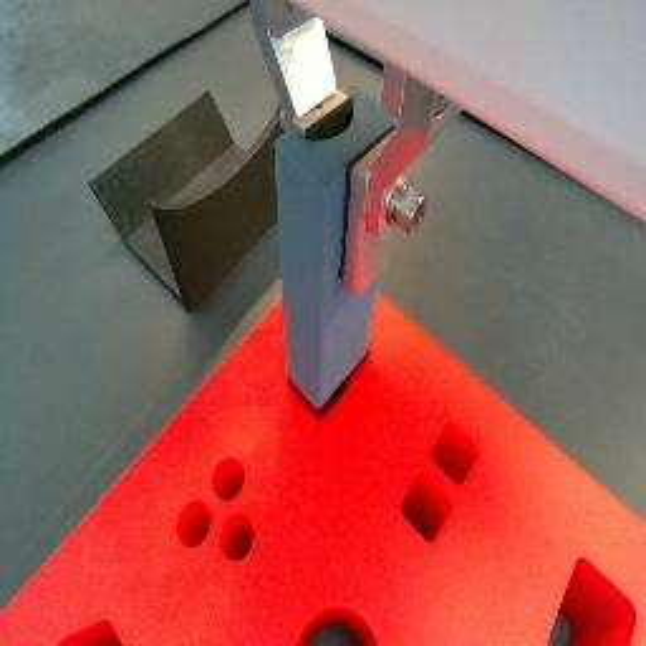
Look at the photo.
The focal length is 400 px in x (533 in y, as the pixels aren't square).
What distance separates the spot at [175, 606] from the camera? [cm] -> 15.8 cm
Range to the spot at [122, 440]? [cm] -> 24.2 cm
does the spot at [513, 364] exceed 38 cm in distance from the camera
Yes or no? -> no
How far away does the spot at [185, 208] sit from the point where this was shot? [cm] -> 24.2 cm
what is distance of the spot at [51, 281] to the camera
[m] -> 0.298 m
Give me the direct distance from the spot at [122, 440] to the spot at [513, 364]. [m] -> 0.255 m
